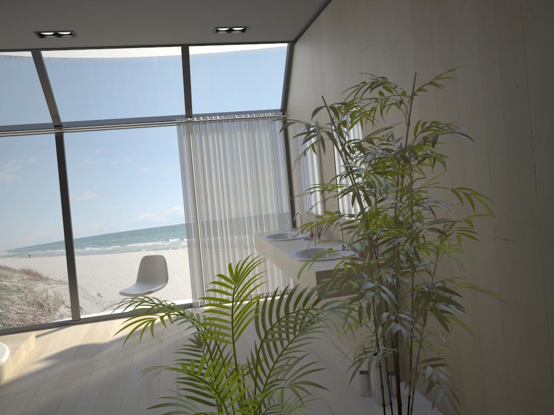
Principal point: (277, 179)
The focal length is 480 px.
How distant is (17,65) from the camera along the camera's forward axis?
45.7 feet

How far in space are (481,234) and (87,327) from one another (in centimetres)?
418

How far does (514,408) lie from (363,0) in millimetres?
2478

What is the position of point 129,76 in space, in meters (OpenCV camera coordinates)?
(-4.67, -3.24, 15.12)

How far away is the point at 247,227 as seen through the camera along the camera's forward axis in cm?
542

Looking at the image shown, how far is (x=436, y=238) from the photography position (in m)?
2.54

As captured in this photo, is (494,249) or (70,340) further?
(70,340)

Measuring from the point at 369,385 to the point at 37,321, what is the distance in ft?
44.8

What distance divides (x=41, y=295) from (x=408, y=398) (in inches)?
568

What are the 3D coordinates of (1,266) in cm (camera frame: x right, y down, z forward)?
(-773, 247, 1345)

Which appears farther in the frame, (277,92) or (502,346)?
(277,92)

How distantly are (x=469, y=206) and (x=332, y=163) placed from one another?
1.92 meters

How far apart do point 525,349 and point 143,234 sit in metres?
14.3

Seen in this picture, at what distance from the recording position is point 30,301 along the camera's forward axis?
45.4ft

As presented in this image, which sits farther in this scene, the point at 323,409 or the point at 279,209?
the point at 279,209

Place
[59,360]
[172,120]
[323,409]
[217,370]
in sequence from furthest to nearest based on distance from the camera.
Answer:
1. [172,120]
2. [59,360]
3. [323,409]
4. [217,370]

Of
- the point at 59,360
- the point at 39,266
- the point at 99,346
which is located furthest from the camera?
the point at 39,266

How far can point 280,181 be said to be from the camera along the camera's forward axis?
544 cm

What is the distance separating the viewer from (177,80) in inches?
606

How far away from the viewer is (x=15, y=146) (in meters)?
13.8

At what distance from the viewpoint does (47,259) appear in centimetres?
1414

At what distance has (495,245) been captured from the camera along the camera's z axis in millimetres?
2064

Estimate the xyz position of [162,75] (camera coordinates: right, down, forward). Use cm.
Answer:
(-368, -329, 1532)
